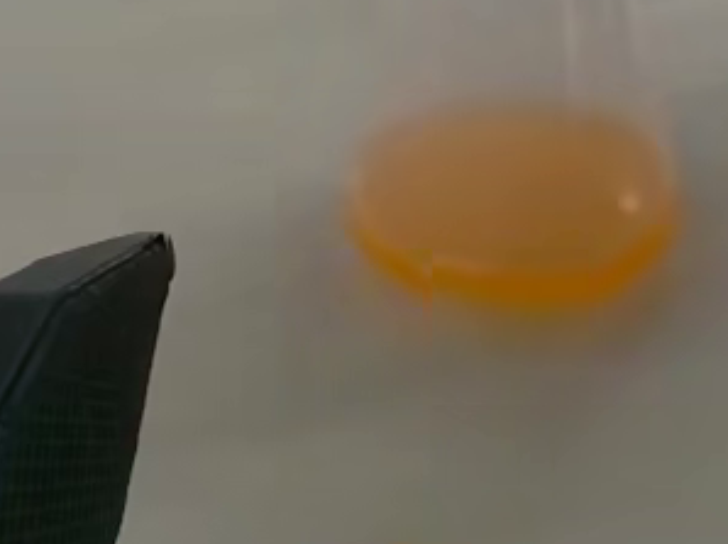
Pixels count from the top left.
camera range to the spot at (23, 313): 73 mm.
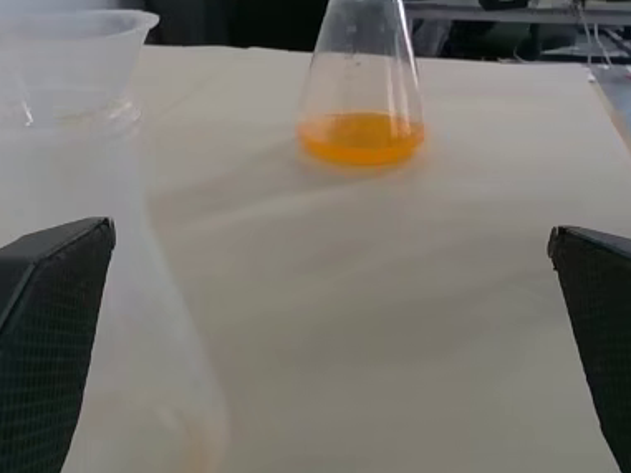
camera range to the spot at (70, 253): 81 mm.
